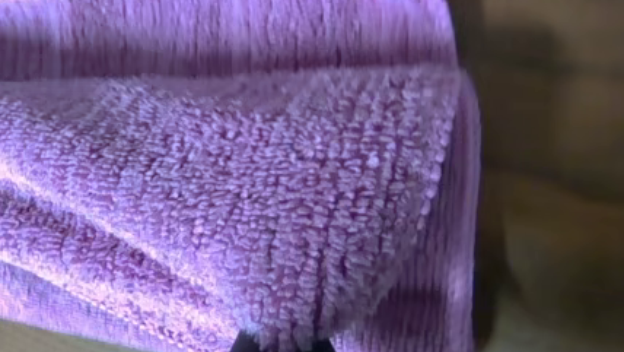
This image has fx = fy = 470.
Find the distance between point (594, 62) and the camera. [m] 0.106 m
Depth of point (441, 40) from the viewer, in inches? 4.5 in
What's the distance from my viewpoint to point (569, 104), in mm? 108 mm
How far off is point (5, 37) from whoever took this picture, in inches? 6.4 in
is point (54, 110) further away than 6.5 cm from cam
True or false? true
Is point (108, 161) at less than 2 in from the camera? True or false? false
